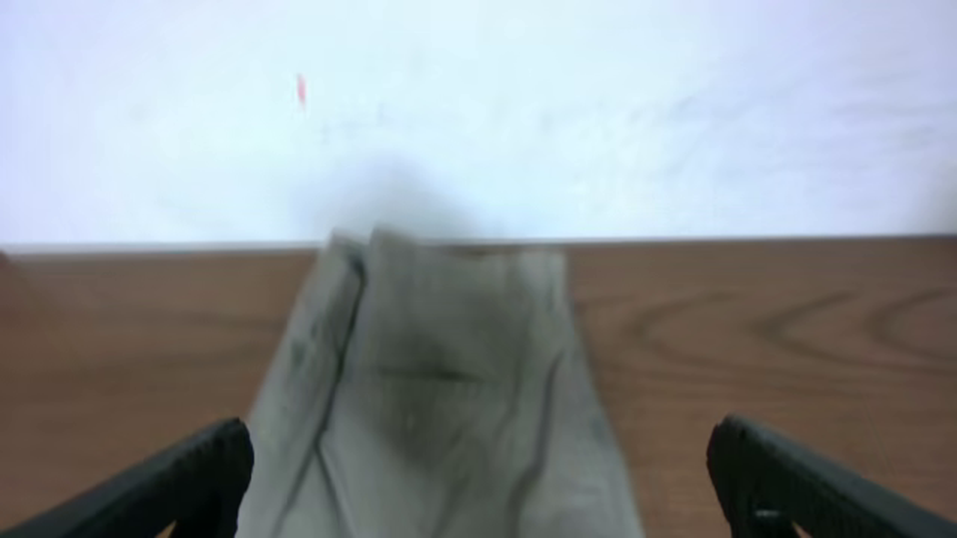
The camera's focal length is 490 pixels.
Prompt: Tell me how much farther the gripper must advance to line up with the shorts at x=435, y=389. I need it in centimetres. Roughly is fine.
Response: 19

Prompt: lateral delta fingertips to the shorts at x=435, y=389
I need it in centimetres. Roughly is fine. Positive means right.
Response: -3

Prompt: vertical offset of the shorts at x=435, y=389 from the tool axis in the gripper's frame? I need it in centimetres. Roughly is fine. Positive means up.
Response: -15

